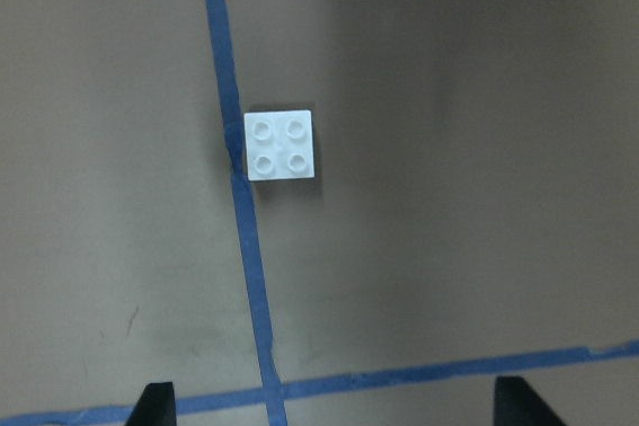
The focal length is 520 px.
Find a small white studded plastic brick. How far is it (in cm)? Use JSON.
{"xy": [278, 136], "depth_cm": 25.1}
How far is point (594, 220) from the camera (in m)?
0.277
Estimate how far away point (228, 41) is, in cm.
25.9
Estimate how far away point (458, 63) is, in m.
0.261
